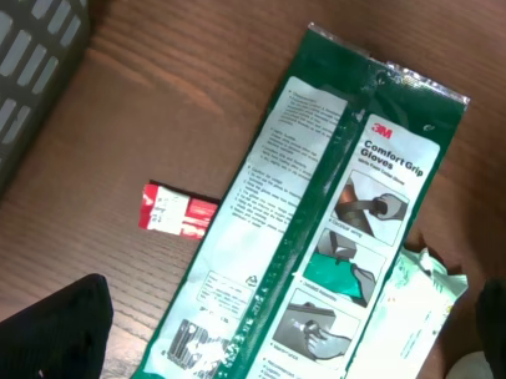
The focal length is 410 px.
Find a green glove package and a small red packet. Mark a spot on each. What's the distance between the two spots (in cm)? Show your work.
Green glove package: at (269, 318), depth: about 28.3 cm
Small red packet: at (178, 211), depth: about 30.4 cm
Difference across the image: about 10.0 cm
Depth difference = 30.4 - 28.3 = 2.1 cm
Straight-line distance = sqrt(difference across the image^2 + depth difference^2) = sqrt(10.0^2 + 2.1^2) = 10.2 cm
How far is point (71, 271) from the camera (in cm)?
29.5
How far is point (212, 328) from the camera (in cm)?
28.3
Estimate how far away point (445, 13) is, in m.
0.357
